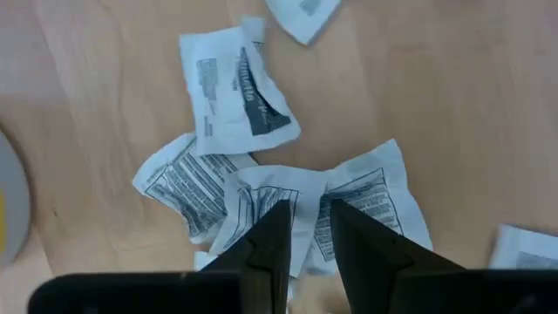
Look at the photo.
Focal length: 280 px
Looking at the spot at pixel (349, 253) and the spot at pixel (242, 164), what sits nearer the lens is the spot at pixel (349, 253).
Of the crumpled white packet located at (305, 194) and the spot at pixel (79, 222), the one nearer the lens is the crumpled white packet located at (305, 194).
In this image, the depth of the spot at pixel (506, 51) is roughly 9.3 centimetres.
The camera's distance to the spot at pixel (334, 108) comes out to 10.9 centimetres.
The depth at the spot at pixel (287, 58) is 11.1 centimetres.
